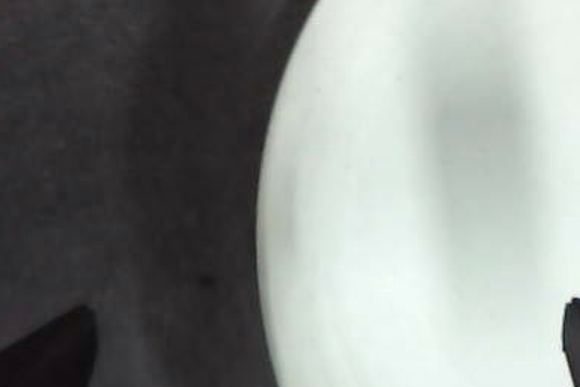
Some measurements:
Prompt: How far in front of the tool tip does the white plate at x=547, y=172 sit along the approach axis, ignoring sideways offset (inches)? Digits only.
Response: 2.9

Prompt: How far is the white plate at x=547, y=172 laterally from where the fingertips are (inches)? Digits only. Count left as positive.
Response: -2.3

